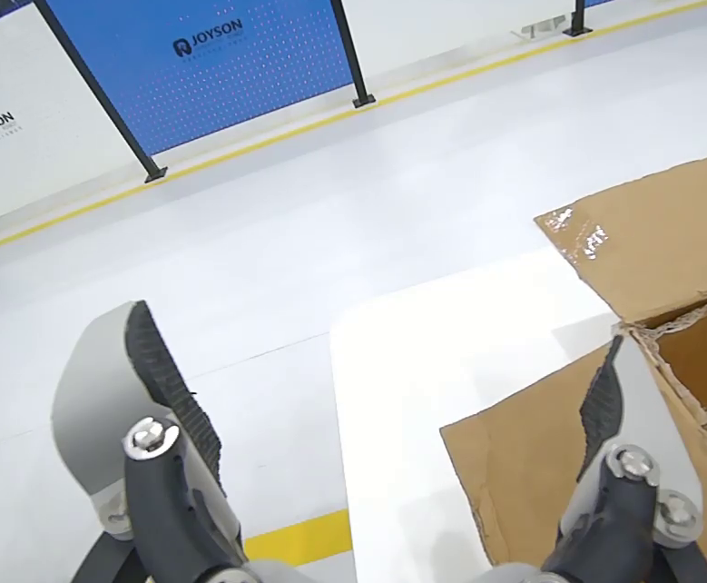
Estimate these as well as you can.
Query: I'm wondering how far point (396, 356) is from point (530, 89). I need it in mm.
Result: 2357
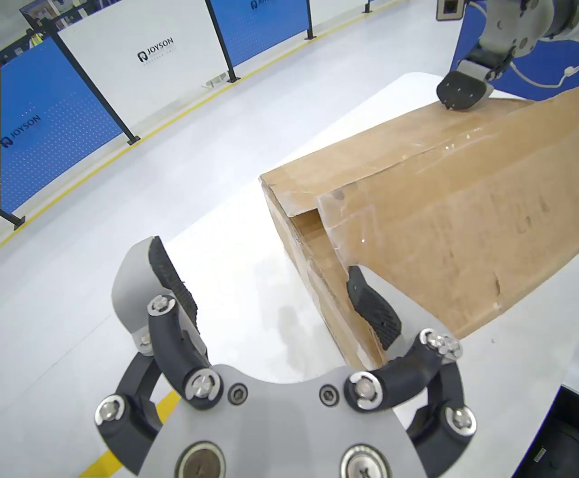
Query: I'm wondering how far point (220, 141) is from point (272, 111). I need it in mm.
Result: 600
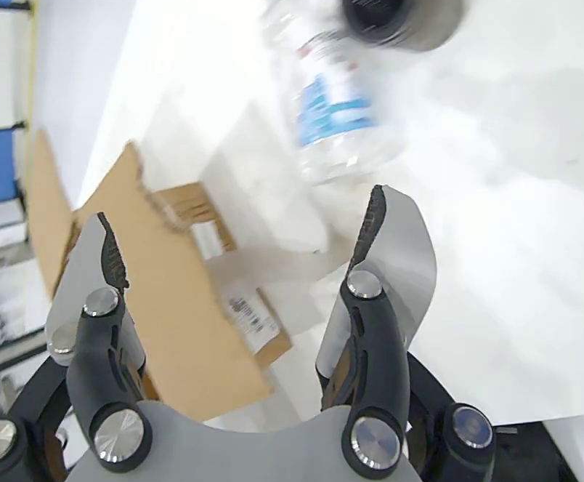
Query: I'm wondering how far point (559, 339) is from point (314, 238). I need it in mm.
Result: 209
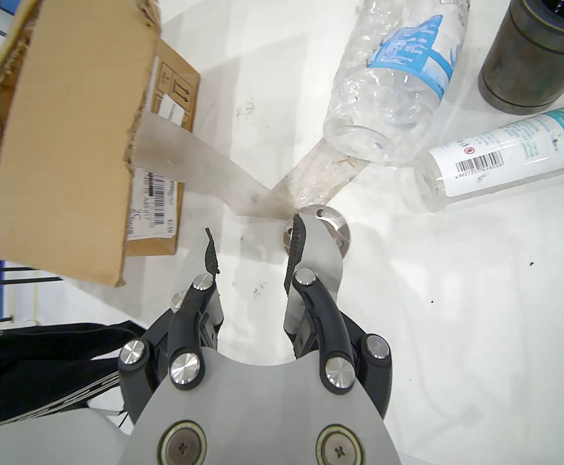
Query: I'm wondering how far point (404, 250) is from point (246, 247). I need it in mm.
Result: 138
